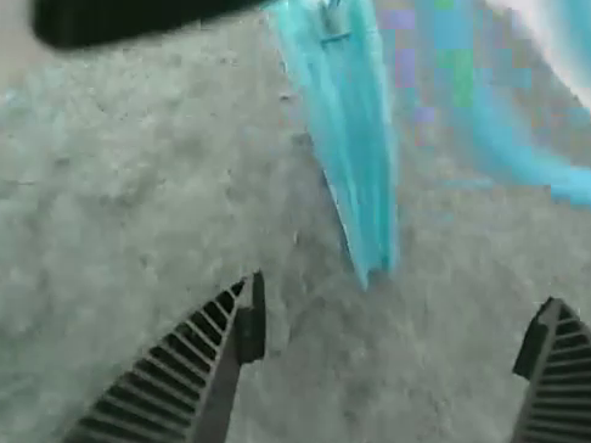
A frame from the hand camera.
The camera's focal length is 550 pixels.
### What's the 3D distance pixel 521,219 to pixel 37,404?
Estimated: 0.309 m.

### Estimate how far pixel 445,317 lies from pixel 260,241 in the physical scene.
Estimated: 0.120 m.

### How far away from the viewer does pixel 581,343 sit?
Somewhere near 0.110 m.

### Say the depth of pixel 445,317.
0.328 m from the camera.

### Tell me how far into the scene pixel 21,180 sits, measured from the camera.
0.291 m from the camera.

### Not the pixel distance, the real one: how far is pixel 21,180 from pixel 581,343?
Around 0.274 m, point to point.

### Estimate the camera's range to pixel 260,241.
0.314 m.

### Need depth of pixel 462,353 from the camera.
Pixel 462,353 sits about 0.322 m away.

